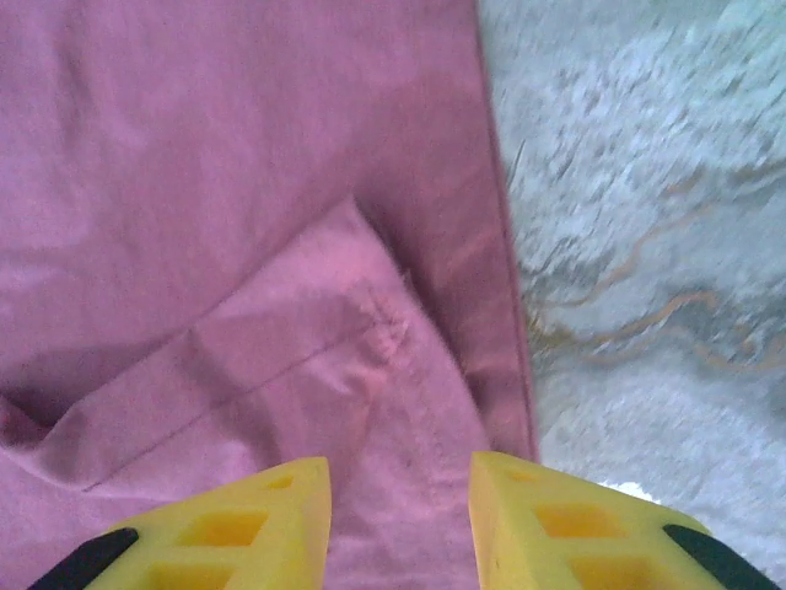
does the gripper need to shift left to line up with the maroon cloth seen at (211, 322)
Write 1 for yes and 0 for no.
1
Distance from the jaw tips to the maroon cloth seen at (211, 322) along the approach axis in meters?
approximately 0.058 m
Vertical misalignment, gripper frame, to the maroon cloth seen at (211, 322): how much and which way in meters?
up 0.003 m
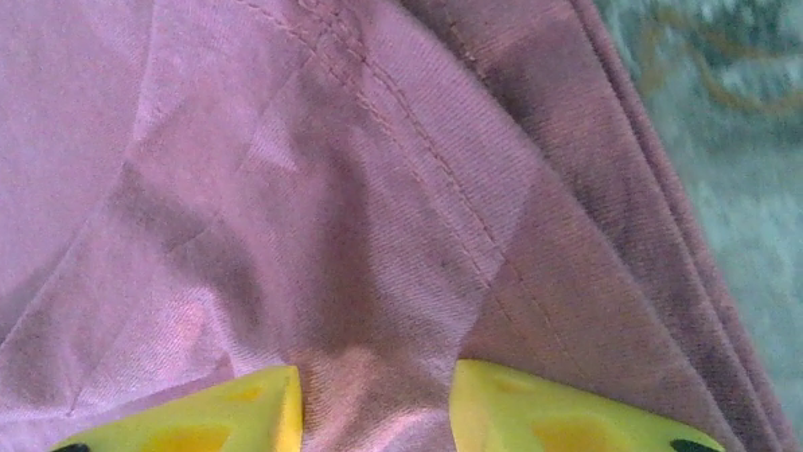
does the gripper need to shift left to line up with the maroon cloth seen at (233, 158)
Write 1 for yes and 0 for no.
1
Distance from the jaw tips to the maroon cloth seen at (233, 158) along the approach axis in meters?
approximately 0.025 m
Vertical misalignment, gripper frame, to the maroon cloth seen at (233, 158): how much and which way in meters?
up 0.034 m
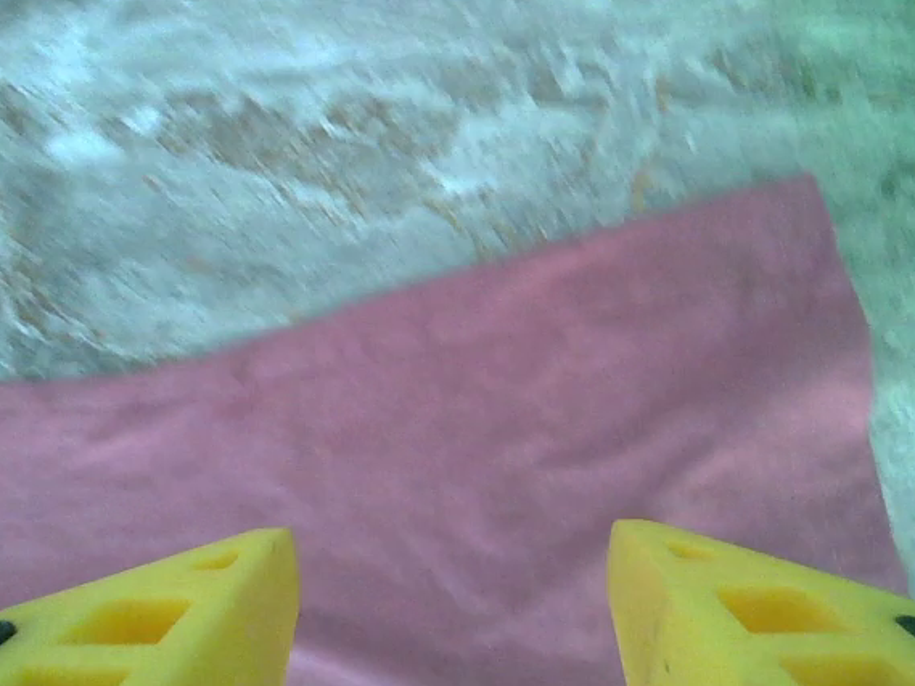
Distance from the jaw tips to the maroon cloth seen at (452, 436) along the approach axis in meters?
approximately 0.098 m
